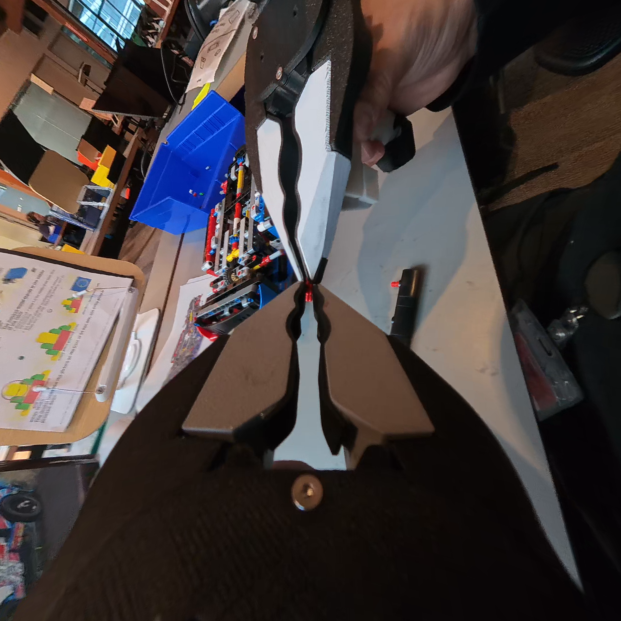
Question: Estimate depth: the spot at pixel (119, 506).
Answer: The spot at pixel (119, 506) sits about 5.1 centimeters away.

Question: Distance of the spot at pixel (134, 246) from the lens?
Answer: Roughly 367.7 centimeters.

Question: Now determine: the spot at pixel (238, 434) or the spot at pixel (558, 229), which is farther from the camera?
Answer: The spot at pixel (558, 229), by depth.

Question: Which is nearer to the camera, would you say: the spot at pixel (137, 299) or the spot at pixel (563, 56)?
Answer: The nearer one is the spot at pixel (563, 56).

